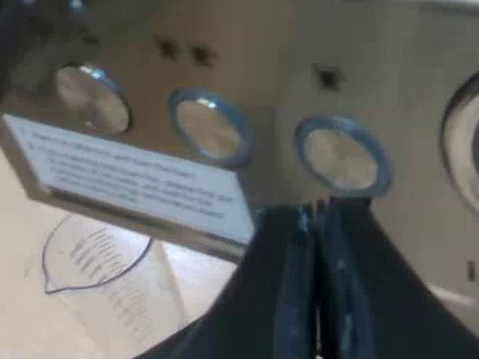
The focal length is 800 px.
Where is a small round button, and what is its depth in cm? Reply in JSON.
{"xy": [211, 125], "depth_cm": 16.2}
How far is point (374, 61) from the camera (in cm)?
13.1
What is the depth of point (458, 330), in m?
0.079
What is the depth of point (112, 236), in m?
0.381
